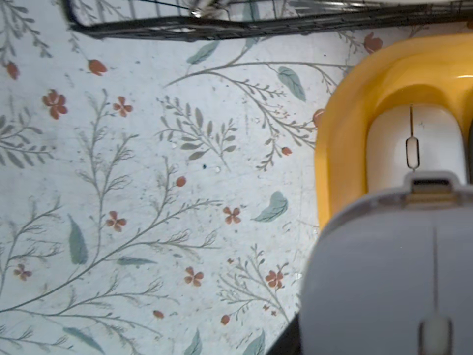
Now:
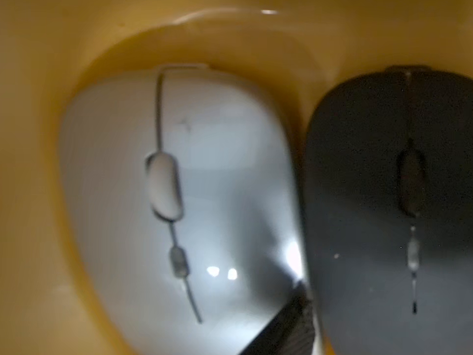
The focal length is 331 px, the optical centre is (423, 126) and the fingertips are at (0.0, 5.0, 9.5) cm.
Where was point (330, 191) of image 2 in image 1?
out of view
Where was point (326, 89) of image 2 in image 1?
out of view
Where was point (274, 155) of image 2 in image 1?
[457, 138]
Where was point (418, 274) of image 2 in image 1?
out of view
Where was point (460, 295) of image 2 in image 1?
out of view
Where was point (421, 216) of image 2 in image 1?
out of view
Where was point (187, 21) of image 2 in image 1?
[419, 83]
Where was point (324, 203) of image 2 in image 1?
out of view
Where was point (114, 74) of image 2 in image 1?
[392, 107]
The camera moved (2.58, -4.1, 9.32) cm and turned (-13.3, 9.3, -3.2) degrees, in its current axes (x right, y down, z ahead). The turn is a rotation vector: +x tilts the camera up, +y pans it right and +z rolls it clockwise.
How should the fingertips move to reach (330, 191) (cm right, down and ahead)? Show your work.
In image 1: out of view, so can't triangulate
Depth ~ 7.7 cm
Right of the camera = (x - centre x) * depth / focal length = (330 - 423) * 7.7 / 331 = -2.2 cm
Down from the camera = (y - centre y) * depth / focal length = (191 - 126) * 7.7 / 331 = 1.5 cm
Offset = (right, down, depth) - fingertips = (-2.2, 1.5, 7.7) - (0.0, 5.0, 9.5) = (-2.2, -3.5, -1.8) cm
Between the fingers? no
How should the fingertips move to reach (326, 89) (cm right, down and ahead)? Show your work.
In image 1: out of view, so can't triangulate
Depth ~ 8.6 cm
Right of the camera = (x - centre x) * depth / focal length = (326 - 423) * 8.6 / 331 = -2.5 cm
Down from the camera = (y - centre y) * depth / focal length = (89 - 126) * 8.6 / 331 = -1.0 cm
Offset = (right, down, depth) - fingertips = (-2.5, -1.0, 8.6) - (0.0, 5.0, 9.5) = (-2.5, -6.0, -0.9) cm
Between the fingers? no
